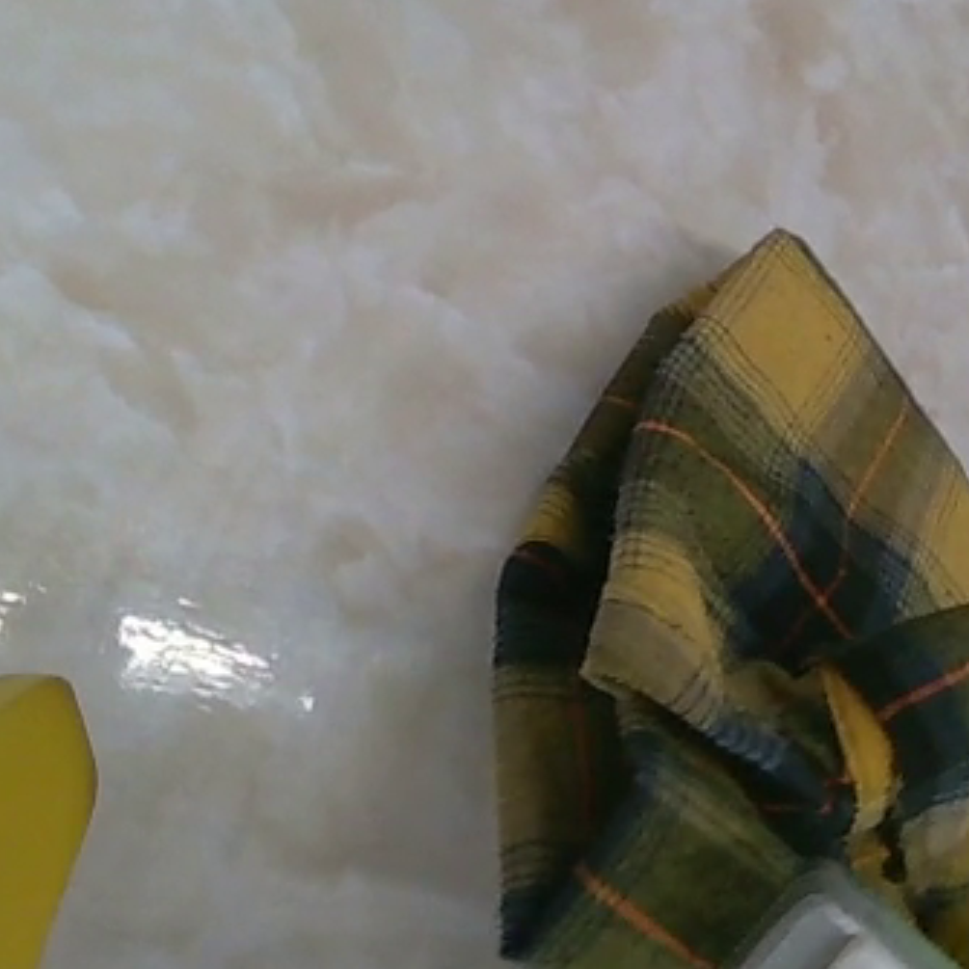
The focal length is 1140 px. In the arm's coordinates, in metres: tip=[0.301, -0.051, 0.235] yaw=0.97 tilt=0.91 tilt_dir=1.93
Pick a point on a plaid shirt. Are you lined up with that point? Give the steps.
Plaid shirt: pixel (785, 655)
Going straight down, the gripper lands at: (97, 652)
Gap right in the picture ≈ 0.167 m
Gap up in the picture ≈ -0.001 m
Picture right, in the arm's axes = (cos(yaw), sin(yaw)) = (cos(0.97), sin(0.97)) = (0.565, 0.825)
Picture up, in the arm's axes = (-sin(yaw), cos(yaw)) = (-0.825, 0.565)
Move = gap right · picture right + gap up · picture up = 0.167 · (0.565, 0.825) + (-0.001) · (-0.825, 0.565) = (0.095, 0.137) m
Target = tip + move = (0.301, -0.051) + (0.095, 0.137) = (0.396, 0.086) m
Length of the move = √(0.095² + 0.137²) = 0.167 m
Lined up (within 0.02 m)? 0.167 ≥ 0.02, so no
